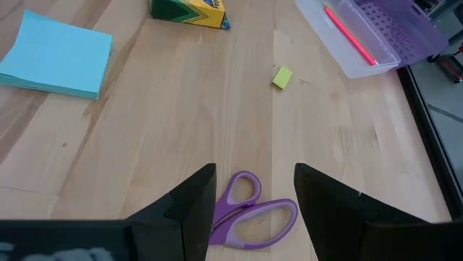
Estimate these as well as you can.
Is the yellow-green crayon box at pixel [195, 11] to the left or right of the gripper in the image? Answer in JSON. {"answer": "left"}
Which horizontal side of the scissors does the robot's hand occupy in the photo? Answer in JSON. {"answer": "right"}
Should the tiny yellow eraser go down or up in the frame in order to reach the scissors? Answer in JSON. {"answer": "down"}
which direction in depth does the scissors travel to get to the yellow-green crayon box at pixel [195, 11]: farther from the camera or closer to it? Answer in JSON. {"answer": "farther"}
is the tiny yellow eraser right of the gripper? Answer in JSON. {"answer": true}
With respect to the picture, does the yellow-green crayon box at pixel [195, 11] head down or up to reach the tiny yellow eraser? Answer in JSON. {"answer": "down"}
With respect to the camera, is the tiny yellow eraser moved farther or closer when it's brought to the scissors? Answer in JSON. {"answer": "closer"}
